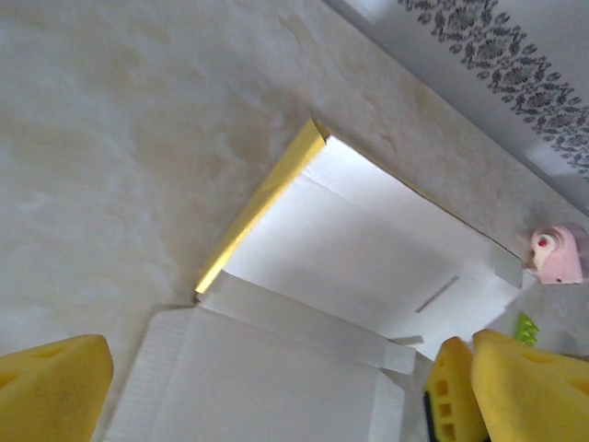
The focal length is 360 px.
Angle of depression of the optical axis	55 deg
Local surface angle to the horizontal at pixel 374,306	50 deg
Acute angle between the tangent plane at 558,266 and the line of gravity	12 deg
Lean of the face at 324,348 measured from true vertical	89 deg
